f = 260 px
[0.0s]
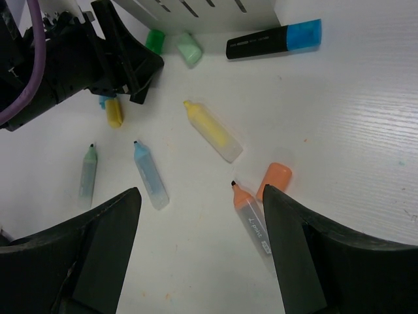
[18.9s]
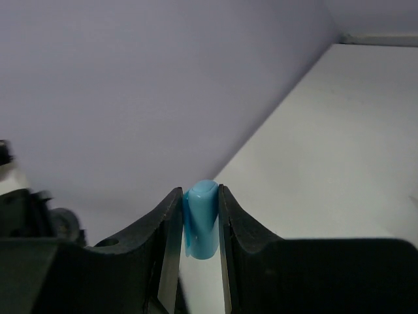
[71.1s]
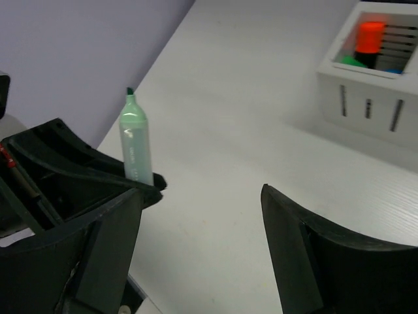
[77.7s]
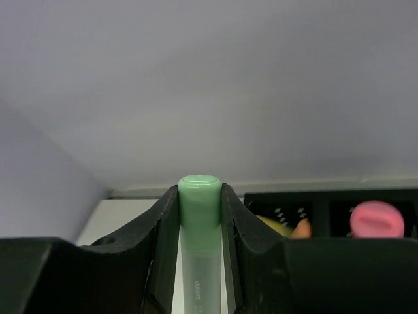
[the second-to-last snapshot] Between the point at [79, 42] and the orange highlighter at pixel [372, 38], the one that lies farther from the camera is the point at [79, 42].
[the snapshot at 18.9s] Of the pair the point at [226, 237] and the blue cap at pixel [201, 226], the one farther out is the blue cap at pixel [201, 226].
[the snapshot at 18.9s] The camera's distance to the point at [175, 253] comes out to 11.2 centimeters.
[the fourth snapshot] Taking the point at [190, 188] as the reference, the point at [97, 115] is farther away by 37.3 centimeters.
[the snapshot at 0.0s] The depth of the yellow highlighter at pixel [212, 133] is 29.7 centimeters.
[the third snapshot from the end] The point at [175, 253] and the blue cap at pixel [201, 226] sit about 2.7 centimeters from each other.
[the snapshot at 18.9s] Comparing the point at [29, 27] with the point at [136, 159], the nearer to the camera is the point at [29, 27].
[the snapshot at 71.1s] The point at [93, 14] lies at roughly 55.3 centimeters from the camera.
